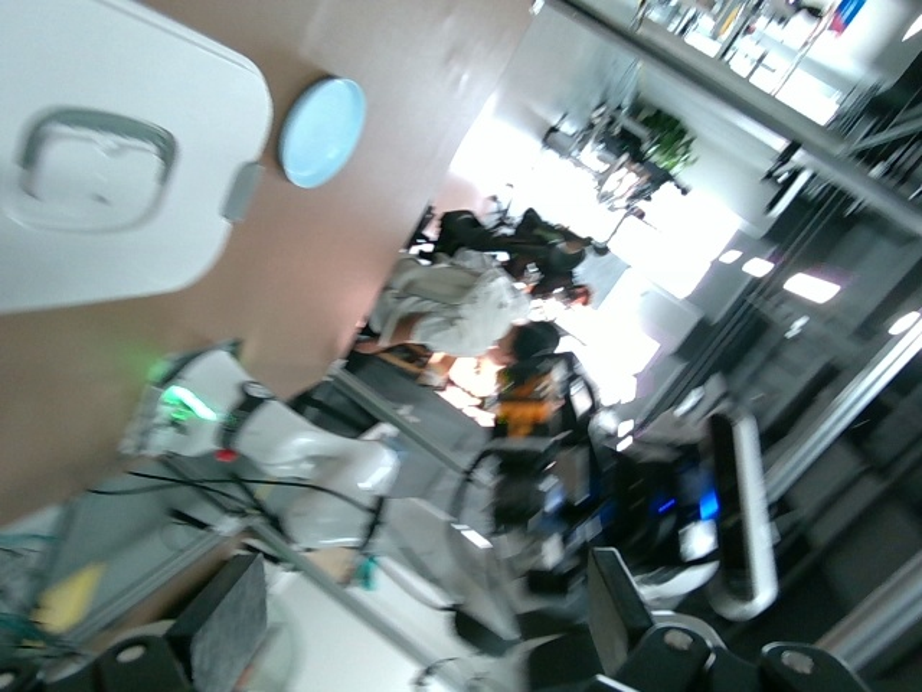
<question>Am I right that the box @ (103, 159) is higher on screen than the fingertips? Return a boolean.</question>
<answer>True.</answer>
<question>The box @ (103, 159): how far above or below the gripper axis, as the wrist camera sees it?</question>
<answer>Up by 18 cm.</answer>
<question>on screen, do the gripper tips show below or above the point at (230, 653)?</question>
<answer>Above.</answer>
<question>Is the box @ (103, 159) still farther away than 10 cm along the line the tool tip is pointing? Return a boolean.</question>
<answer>True</answer>
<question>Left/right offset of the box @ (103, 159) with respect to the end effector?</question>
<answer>Left by 26 cm.</answer>
